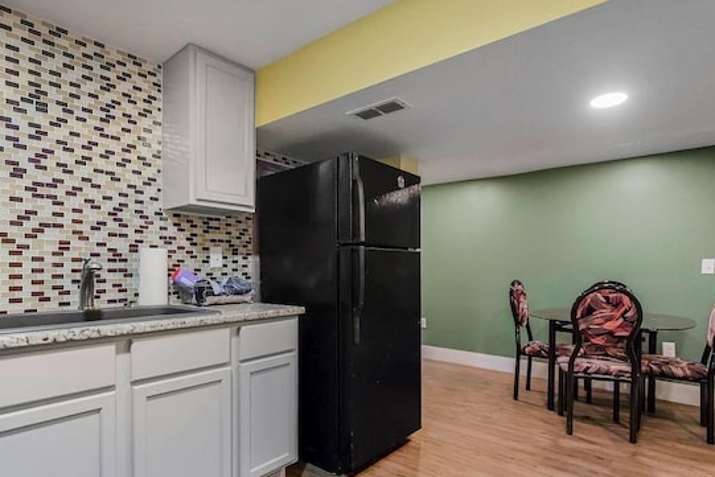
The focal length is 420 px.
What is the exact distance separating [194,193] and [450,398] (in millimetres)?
2626

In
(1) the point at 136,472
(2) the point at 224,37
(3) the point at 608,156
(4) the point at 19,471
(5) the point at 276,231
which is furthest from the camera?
(3) the point at 608,156

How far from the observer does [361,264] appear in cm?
217

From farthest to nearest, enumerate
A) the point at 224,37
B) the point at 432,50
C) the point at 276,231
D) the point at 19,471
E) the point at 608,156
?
1. the point at 608,156
2. the point at 276,231
3. the point at 224,37
4. the point at 432,50
5. the point at 19,471

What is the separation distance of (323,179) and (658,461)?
246cm

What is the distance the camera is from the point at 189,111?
2166mm

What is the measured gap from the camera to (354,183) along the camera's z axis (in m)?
2.18

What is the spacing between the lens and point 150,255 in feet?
6.90

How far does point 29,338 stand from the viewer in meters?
1.20

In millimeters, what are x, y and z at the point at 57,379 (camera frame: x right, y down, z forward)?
(-953, 449, 1293)

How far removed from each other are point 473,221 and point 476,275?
22.9 inches

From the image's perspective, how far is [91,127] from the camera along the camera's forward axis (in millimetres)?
2034

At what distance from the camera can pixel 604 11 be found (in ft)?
4.79

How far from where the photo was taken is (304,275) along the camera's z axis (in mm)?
2346

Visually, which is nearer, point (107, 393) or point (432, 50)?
point (107, 393)

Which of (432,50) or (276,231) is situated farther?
(276,231)

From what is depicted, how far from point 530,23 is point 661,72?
0.87 m

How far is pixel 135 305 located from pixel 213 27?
144 centimetres

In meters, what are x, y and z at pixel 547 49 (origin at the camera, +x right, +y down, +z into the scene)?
(0.75, -0.75, 1.71)

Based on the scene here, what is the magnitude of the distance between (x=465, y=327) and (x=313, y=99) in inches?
128

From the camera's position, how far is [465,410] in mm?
3232

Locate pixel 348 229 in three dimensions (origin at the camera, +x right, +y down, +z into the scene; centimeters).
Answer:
(-5, -5, 219)

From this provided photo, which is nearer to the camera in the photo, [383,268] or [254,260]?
[383,268]
